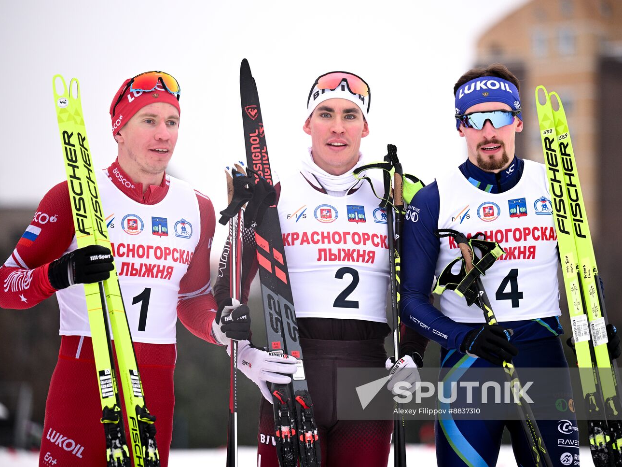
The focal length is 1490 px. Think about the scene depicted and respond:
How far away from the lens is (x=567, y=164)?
6666 millimetres

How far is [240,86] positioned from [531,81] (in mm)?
61381

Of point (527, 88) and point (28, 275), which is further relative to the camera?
point (527, 88)

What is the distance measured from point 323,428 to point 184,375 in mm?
30482

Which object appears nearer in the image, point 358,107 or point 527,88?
point 358,107

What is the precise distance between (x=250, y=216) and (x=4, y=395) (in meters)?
37.9

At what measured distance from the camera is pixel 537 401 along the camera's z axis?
6342mm

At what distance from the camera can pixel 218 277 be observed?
707 centimetres

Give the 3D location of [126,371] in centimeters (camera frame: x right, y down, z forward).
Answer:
(-75, 56, 609)

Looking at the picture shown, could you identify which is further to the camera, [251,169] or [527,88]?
[527,88]

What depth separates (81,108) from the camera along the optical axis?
6673 millimetres

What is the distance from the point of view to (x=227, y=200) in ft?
22.9

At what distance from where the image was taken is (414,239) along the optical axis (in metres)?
6.71

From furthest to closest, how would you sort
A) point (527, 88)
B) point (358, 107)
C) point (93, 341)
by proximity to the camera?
point (527, 88), point (358, 107), point (93, 341)

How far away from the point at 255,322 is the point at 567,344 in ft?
71.5

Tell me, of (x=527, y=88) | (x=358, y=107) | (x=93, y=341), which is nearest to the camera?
(x=93, y=341)

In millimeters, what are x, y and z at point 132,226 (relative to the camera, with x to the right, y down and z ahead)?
(-798, -32, 6669)

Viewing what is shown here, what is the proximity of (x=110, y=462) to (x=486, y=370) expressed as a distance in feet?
5.64

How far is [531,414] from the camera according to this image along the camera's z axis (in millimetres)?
6120

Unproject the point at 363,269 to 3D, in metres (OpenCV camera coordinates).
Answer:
(0.24, 0.16, 6.87)

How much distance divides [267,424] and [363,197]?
1.21 meters

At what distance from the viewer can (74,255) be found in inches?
235

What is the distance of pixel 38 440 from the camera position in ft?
84.2
